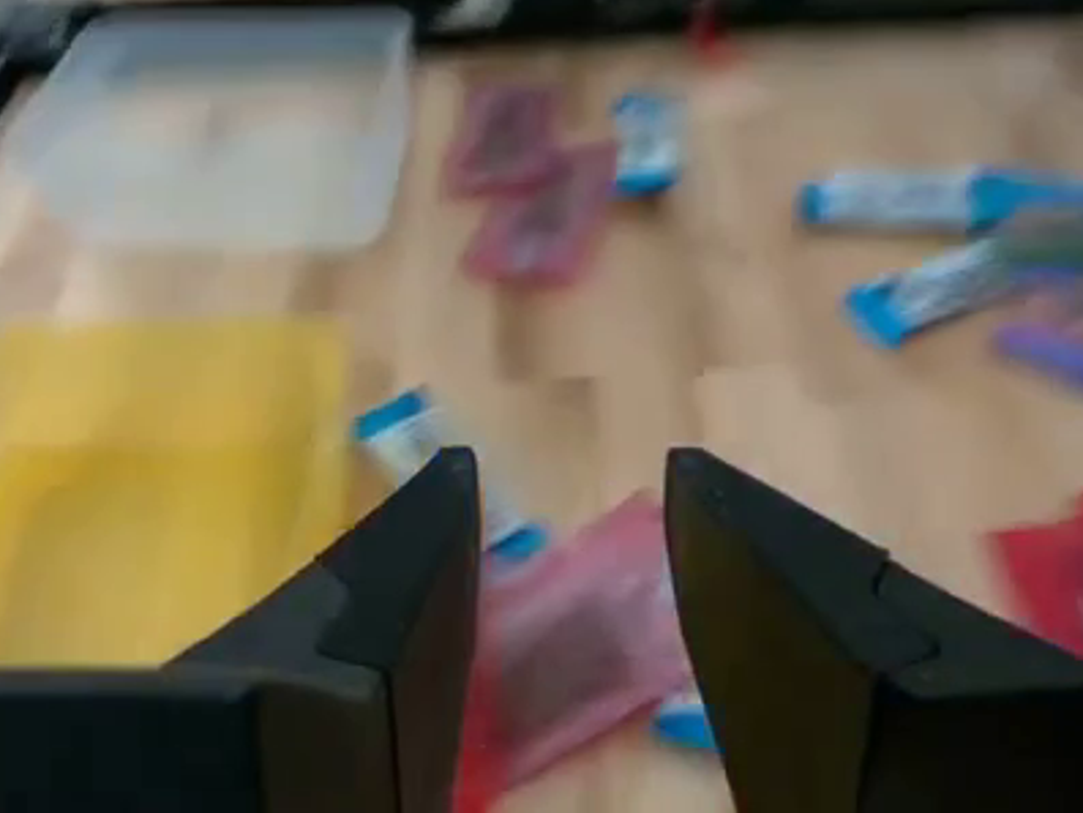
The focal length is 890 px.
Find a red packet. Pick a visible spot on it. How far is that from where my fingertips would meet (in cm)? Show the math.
Where the fingertips would meet: pixel (575, 485), depth ≈ 11.0 cm
Red packet: pixel (536, 235), depth ≈ 44.4 cm
Ahead = object depth − fingertip depth = 44.4 − 11.0 = 33.4 cm
Right of the fingertips ≈ 1.1 cm
Down from the fingertips ≈ -6.6 cm
Total distance = √(ahead² + right² + down²) = √(33.4² + 1.1² + (-6.6)²) = 34.1 cm
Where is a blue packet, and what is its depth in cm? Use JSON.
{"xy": [961, 200], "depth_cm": 43.3}
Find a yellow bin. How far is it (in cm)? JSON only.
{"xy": [53, 489], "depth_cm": 36.3}
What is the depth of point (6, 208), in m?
0.492
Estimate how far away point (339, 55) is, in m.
0.509
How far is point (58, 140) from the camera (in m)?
0.452
